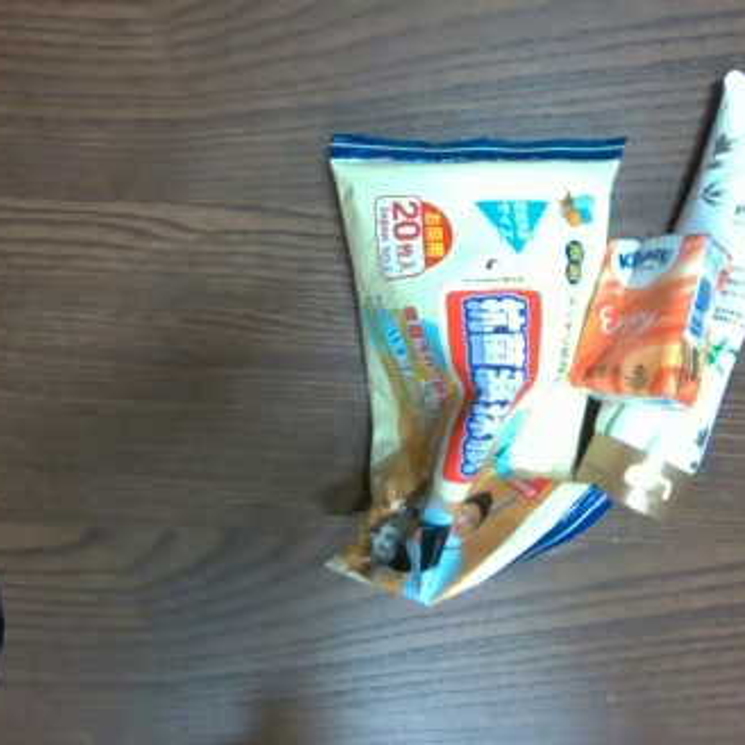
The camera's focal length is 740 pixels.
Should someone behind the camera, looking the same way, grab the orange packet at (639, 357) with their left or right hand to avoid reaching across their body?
Right.
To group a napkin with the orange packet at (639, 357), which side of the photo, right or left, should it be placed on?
Right.
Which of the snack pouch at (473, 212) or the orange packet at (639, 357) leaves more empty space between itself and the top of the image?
The orange packet.
